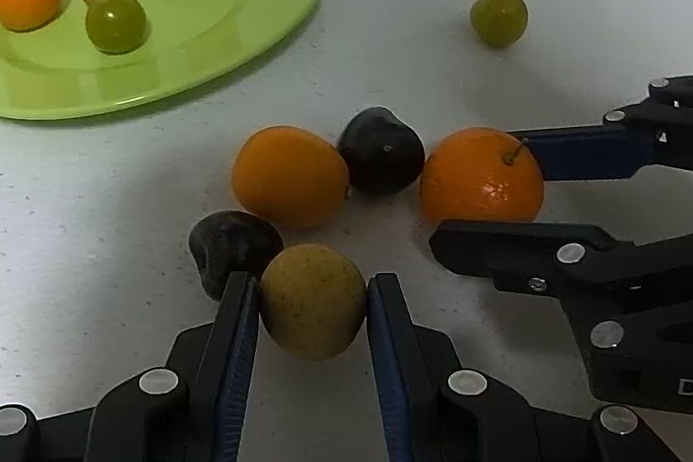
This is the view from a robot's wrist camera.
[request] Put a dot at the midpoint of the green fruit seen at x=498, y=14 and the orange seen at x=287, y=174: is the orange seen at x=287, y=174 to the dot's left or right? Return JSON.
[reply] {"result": "left"}
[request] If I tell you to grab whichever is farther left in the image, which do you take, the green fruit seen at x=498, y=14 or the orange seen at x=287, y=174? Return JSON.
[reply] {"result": "the orange"}
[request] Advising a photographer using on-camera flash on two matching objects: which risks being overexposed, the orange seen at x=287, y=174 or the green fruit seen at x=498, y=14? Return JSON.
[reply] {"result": "the orange"}
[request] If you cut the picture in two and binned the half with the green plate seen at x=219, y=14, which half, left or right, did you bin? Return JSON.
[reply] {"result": "left"}
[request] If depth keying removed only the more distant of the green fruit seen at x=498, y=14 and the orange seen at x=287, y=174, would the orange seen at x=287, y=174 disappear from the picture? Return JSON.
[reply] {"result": "no"}
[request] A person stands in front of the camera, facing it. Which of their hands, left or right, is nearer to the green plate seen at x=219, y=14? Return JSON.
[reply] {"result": "right"}
